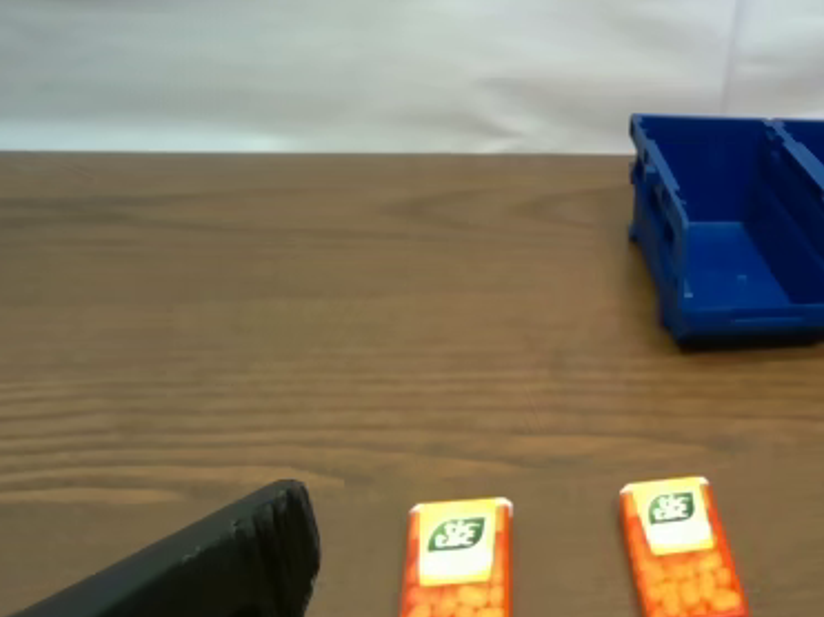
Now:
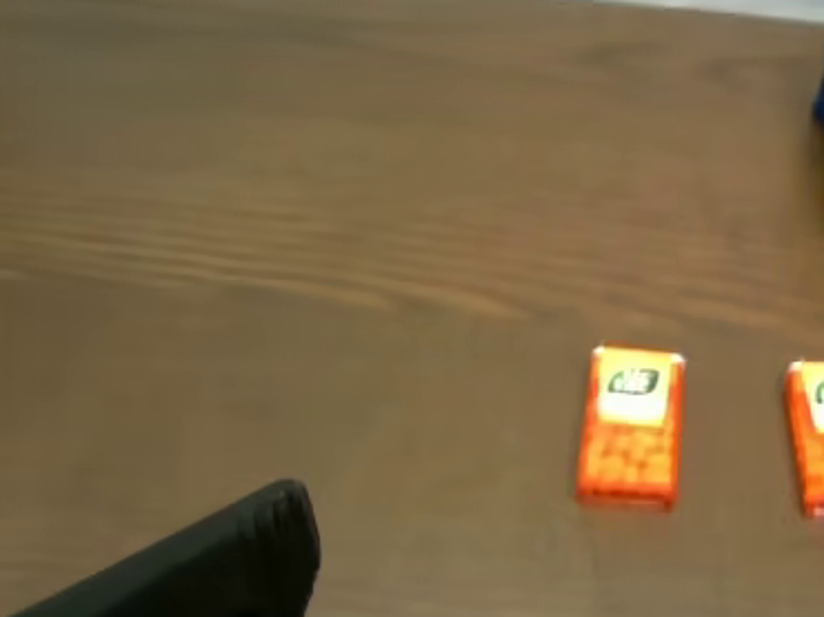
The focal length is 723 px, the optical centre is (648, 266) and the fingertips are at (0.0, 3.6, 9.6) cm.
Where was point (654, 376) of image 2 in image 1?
[479, 524]
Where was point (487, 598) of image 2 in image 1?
out of view
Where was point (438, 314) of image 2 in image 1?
[233, 497]
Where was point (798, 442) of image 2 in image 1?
[637, 568]
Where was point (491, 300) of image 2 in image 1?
[298, 472]
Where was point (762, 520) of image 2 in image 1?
out of view
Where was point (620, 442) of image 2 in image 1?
[445, 605]
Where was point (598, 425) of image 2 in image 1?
[419, 590]
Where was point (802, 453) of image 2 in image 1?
[642, 579]
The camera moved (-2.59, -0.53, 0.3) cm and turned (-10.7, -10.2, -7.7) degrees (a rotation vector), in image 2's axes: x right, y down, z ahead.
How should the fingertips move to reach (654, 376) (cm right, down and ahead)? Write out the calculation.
Same point in image 1: (479, 524)
Lens distortion: small
Corrected for the turn = (479, 524) rotated by (10.7, 10.2, 7.7) degrees = (593, 360)
Parallax in x = 593 - 654 = -61 px
Pixels from centre = 593 - 648 = -55 px
Depth = (focal length * move right - pixels from centre * move ahead) / parallax = (723 * (-2.59) - (-55) * 0.3) / (-61) = (-1872.57 - (-16.5)) / (-61) = -1856.07 / (-61) = 30.4 cm
Right of the camera = (x - centre x) * depth / focal length = (654 - 648) * 30.4 / 723 = 0.3 cm
Down from the camera = (y - centre y) * depth / focal length = (376 - 266) * 30.4 / 723 = 4.6 cm
From the fingertips = (right, down, depth) - fingertips = (0.3, 4.6, 30.4) - (0.0, 3.6, 9.6) = (0.3, 1.0, 20.8) cm
Is that point where the fingertips would close? no
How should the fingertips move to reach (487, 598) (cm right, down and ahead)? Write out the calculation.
Same point in image 1: out of view, so can't triangulate
Estimated depth: about 24.1 cm
Right of the camera = (x - centre x) * depth / focal length = (487 - 648) * 24.1 / 723 = -5.4 cm
Down from the camera = (y - centre y) * depth / focal length = (598 - 266) * 24.1 / 723 = 11.1 cm
From the fingertips = (right, down, depth) - fingertips = (-5.4, 11.1, 24.1) - (0.0, 3.6, 9.6) = (-5.4, 7.5, 14.5) cm
Is that point where the fingertips would close? no
